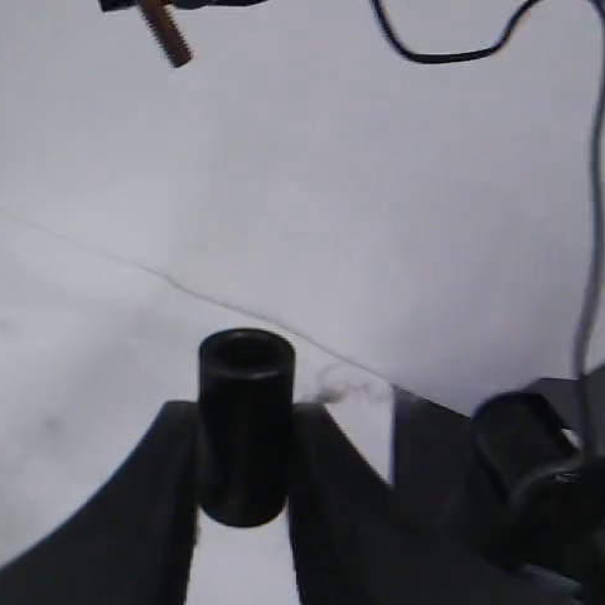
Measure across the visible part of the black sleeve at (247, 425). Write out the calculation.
Real size ≈ 3.6 cm
Edge pixels: (247, 328), (247, 527)
Size in pixels = 527 - 328 = 199 px
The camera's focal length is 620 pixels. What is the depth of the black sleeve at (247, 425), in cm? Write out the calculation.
Distance from the camera = focal length * real size / size in pixels = 620 * 3.6 / 199 = 11.2 cm
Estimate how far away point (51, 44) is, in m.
0.69
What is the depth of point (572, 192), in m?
0.60
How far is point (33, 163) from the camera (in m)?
0.77
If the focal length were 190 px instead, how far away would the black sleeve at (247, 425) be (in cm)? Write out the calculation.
Distance from the camera = focal length * real size / size in pixels = 190 * 3.6 / 199 = 3.4 cm
